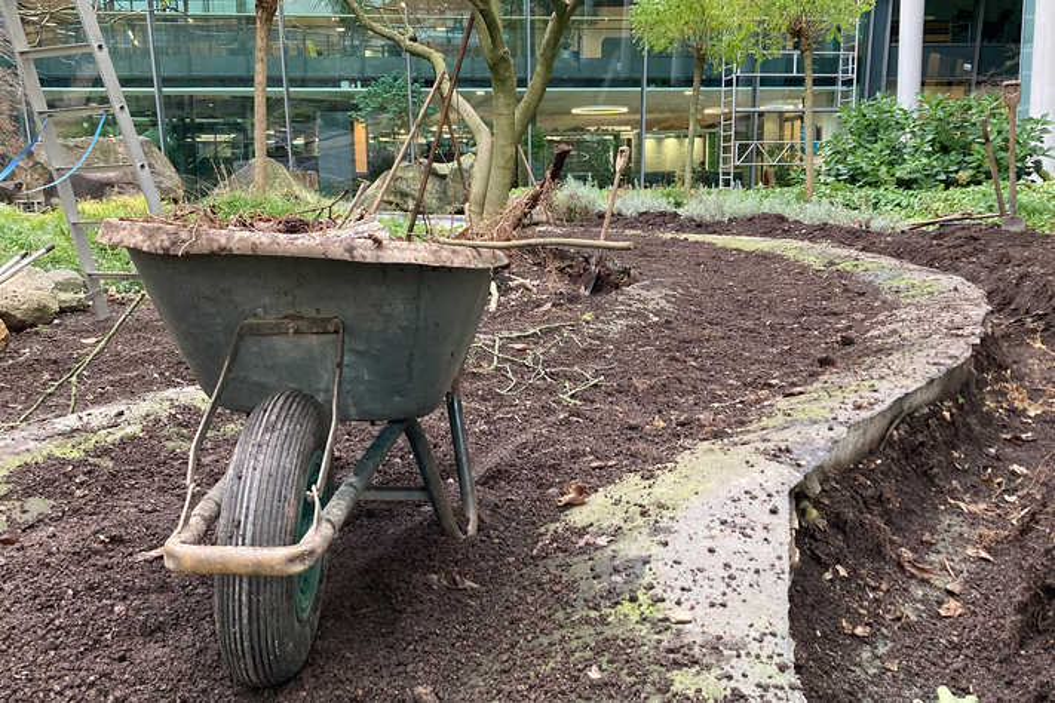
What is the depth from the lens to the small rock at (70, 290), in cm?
556.6
